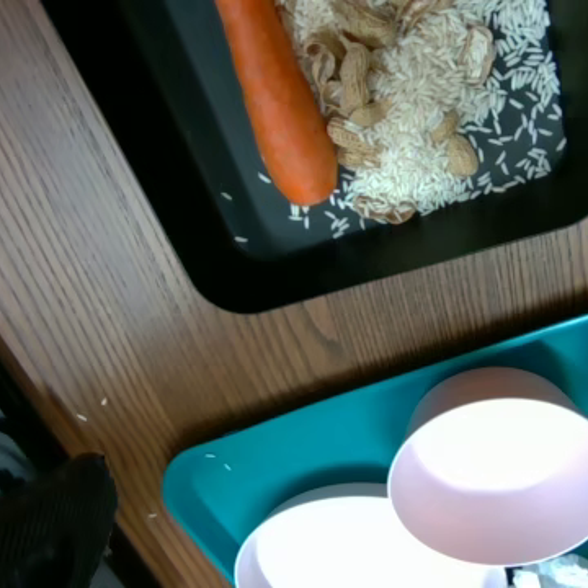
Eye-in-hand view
- Compare the black tray located at (146,43) and the small pink round bowl located at (505,467): which is nearer the fingertips? Tell me briefly.
- the black tray
- Looking through the gripper camera, what's the vertical distance between the gripper's aim line and the carrot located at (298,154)? A rough figure will do. Tell me briefly.
- 3cm up relative to the gripper axis.
- What's the straight-line gap from fingertip to the teal tray located at (327,443)? A rough figure will do. Tell me briefly.
- Around 24cm to the teal tray located at (327,443).
- how far is the carrot in front of gripper along the direction its pointing
A rough figure will do. Tell me briefly.
- About 15cm, forward only.
